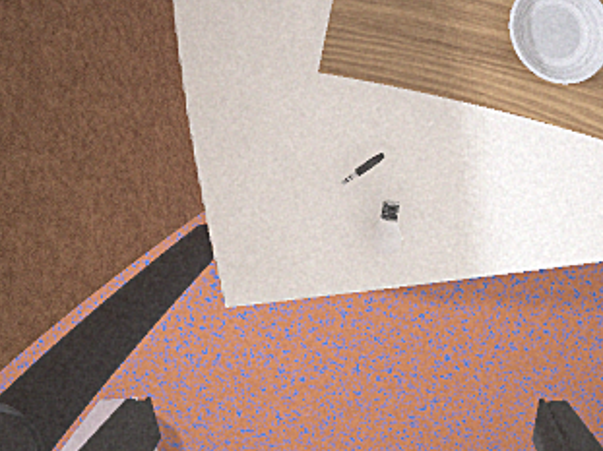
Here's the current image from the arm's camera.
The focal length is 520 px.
**Quick one: the plug seen at [365, 167] or point [351, 386], which is farther out from the camera?**
point [351, 386]

**Report the depth value at the bulb seen at [386, 229].**
38.9 cm

**In the actual world, the plug seen at [365, 167] is how far from point [175, 171]?**
60.2 cm

**Which of point [415, 353] or the bowl seen at [561, 30] is the shorter distance from the camera?**
the bowl seen at [561, 30]

**From where the camera is, is point [594, 24] the more distant one compared to point [175, 171]?**
no

**Which is farther from the spot the photo was taken from, point [18, 33] or point [212, 436]?**
point [212, 436]

**Where along the depth axis is point [126, 372], counting from the camera?**
140.8 cm

**Checking: how far is the bulb seen at [386, 229] from the bowl seen at [561, 30]?**
21.2 cm

